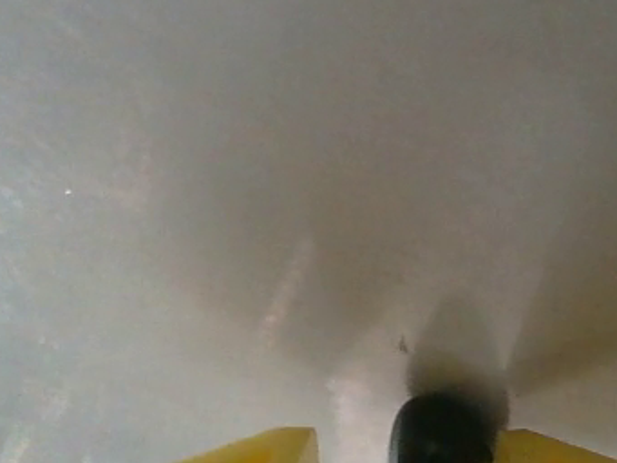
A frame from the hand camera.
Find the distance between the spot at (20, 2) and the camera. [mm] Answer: 63 millimetres.
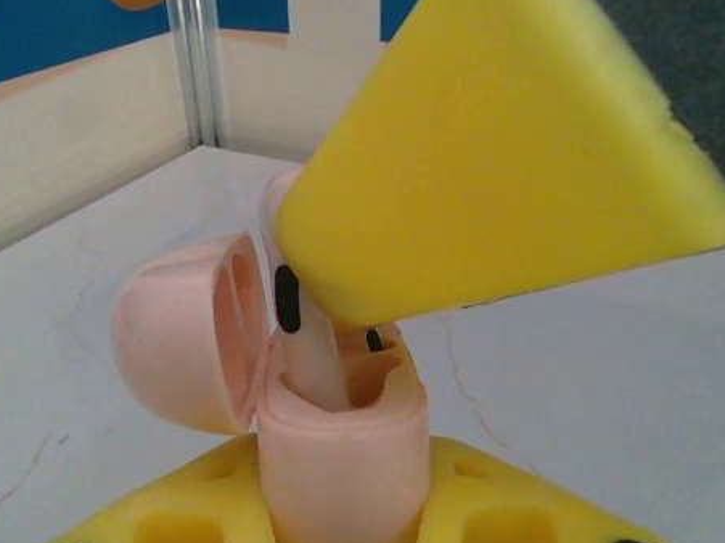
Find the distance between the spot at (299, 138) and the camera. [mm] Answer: 748 millimetres.
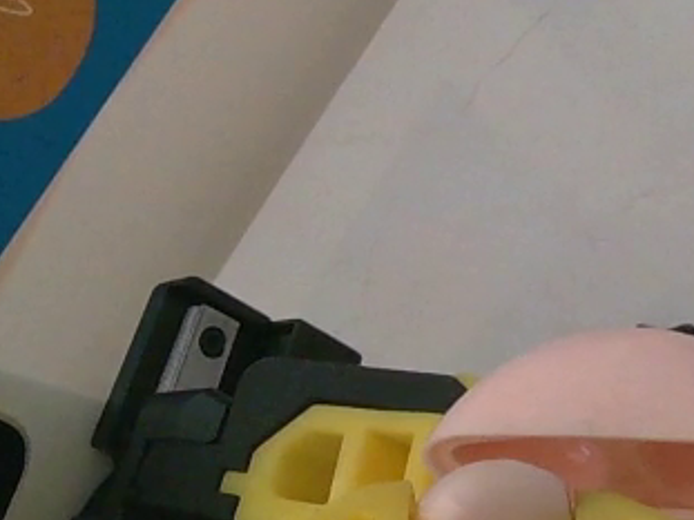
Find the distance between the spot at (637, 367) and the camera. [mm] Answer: 92 millimetres.
